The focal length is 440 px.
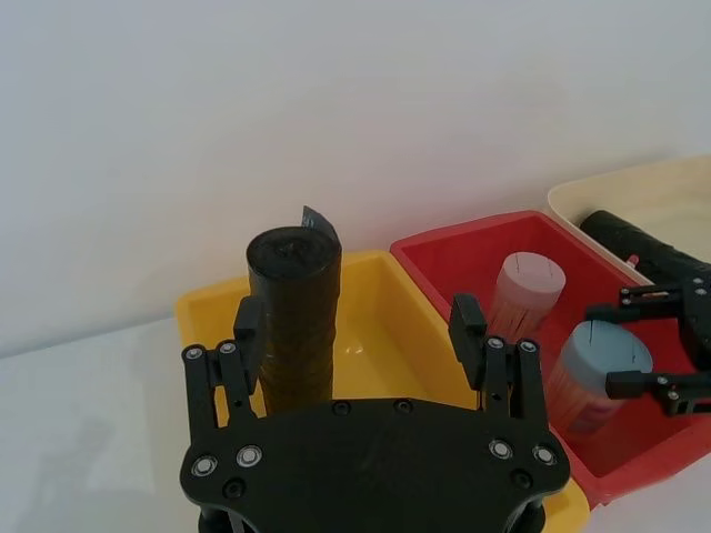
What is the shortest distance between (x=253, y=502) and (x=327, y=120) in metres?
0.33

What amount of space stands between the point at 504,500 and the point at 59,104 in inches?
13.29

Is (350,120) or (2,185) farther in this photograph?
(350,120)

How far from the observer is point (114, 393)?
1.135ft

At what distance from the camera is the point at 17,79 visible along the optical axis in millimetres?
269

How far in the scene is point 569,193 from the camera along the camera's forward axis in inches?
19.49

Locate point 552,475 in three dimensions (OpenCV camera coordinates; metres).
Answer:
(0.044, 0.045, 0.096)

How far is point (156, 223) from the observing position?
0.36m

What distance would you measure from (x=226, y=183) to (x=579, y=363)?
29.9cm

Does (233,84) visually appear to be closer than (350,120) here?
Yes

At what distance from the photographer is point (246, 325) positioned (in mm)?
155

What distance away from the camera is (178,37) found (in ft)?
0.95

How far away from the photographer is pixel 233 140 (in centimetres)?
34.4

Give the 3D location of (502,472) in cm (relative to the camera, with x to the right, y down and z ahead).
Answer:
(3.2, 4.5, 9.7)

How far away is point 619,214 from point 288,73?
1.514ft

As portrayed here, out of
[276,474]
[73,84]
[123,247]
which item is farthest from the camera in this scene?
[123,247]

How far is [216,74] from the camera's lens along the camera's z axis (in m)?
0.31

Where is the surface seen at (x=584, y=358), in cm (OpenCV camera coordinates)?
(15.1, 5.7, 28.7)

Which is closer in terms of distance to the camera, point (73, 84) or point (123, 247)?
point (73, 84)

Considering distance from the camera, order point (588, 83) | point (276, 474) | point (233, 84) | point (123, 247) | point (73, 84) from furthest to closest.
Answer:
point (588, 83) → point (123, 247) → point (233, 84) → point (73, 84) → point (276, 474)

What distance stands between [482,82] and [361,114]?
0.12 meters

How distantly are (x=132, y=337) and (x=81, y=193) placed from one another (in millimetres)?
134

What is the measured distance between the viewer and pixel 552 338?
0.41m
